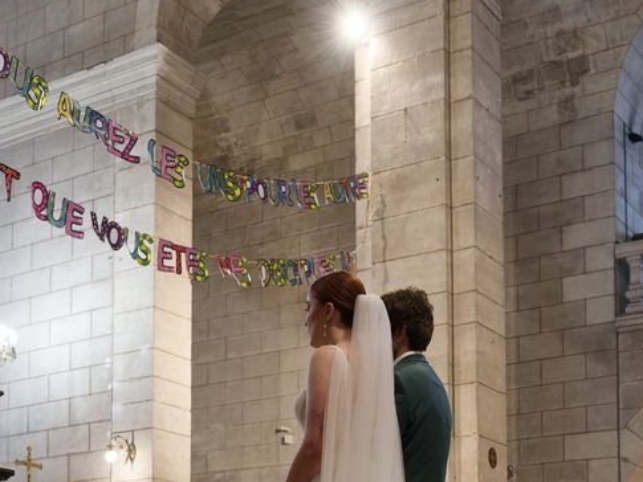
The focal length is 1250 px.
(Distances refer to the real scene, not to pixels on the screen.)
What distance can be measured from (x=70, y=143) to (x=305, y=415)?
9.33m

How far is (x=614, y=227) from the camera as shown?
1175cm

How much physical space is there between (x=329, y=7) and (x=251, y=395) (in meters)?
4.76

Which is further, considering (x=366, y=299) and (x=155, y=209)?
(x=155, y=209)

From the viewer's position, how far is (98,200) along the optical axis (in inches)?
478

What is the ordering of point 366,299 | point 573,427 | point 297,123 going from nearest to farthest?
point 366,299
point 573,427
point 297,123

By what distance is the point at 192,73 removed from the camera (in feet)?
39.9

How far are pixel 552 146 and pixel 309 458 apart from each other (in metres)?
9.18

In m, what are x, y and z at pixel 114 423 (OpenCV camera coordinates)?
(-1.87, 1.65, 11.35)

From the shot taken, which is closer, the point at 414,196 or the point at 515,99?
the point at 414,196

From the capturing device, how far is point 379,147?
32.6ft

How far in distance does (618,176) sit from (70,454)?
5809mm

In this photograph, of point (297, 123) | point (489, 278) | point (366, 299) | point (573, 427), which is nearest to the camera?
point (366, 299)

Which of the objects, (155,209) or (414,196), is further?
(155,209)

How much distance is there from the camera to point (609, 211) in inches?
465

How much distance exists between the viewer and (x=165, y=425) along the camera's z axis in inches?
442

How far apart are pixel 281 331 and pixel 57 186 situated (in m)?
3.81

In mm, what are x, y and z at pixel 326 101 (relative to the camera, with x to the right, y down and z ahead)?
(67, -1737, 15580)

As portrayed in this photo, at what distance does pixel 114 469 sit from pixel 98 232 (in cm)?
247

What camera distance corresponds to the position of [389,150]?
9890 mm

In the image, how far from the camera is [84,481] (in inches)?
451

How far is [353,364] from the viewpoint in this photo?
3609 millimetres

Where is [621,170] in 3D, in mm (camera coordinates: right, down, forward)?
(2903, -688, 12060)
